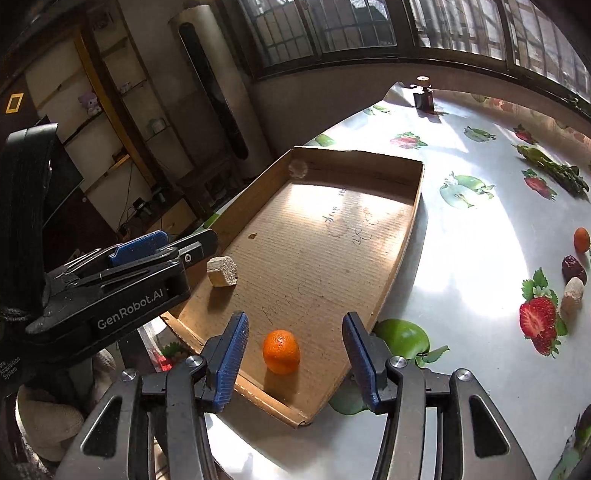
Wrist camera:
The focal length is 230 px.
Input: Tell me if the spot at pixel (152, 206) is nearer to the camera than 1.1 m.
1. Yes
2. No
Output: 2
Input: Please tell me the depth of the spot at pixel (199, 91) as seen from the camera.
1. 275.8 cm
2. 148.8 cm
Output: 2
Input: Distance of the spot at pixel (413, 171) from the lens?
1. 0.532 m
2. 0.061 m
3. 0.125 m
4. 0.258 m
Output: 4
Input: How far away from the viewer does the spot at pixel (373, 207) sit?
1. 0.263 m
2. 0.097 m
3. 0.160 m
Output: 1
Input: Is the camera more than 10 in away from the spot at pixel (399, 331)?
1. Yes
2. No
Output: 2
